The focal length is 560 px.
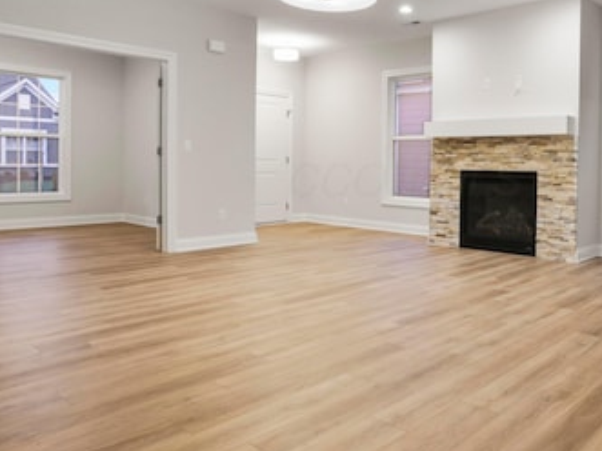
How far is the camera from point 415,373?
104 inches

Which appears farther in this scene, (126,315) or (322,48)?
(322,48)

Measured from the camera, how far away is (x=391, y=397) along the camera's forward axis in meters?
2.39

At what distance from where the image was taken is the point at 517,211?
588 centimetres

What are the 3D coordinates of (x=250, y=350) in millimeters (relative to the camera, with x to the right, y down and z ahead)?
(-240, 641, 3089)

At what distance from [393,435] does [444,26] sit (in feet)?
18.2

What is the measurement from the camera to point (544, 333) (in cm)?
313

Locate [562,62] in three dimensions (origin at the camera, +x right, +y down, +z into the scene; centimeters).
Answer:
(268, -167, 525)

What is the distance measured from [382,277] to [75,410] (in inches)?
113

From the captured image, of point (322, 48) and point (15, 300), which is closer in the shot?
point (15, 300)

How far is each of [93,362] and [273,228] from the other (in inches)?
222

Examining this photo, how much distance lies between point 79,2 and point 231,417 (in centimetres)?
469

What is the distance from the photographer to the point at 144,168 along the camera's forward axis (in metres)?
9.08

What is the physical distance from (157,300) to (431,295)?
77.2 inches

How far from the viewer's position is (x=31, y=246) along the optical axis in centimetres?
709

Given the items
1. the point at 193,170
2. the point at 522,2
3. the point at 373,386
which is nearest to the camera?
the point at 373,386

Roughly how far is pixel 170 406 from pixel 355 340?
1.08m

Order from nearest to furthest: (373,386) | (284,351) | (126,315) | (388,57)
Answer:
1. (373,386)
2. (284,351)
3. (126,315)
4. (388,57)

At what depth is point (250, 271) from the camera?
17.2 feet

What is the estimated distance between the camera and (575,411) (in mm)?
2145

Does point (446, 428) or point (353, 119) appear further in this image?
point (353, 119)

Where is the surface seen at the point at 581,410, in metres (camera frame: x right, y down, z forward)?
(1.13, 0.75, 2.16)

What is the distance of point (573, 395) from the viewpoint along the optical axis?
229 cm
